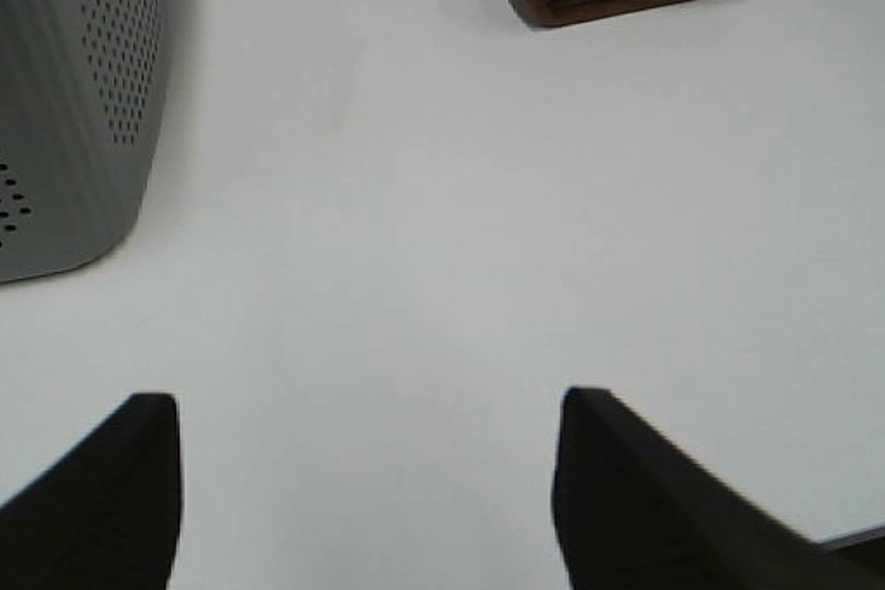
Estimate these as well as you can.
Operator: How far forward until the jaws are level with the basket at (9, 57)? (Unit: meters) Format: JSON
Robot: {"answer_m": 0.248}
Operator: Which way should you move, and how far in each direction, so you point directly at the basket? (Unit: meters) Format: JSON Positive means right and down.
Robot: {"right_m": -0.139, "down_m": -0.013}
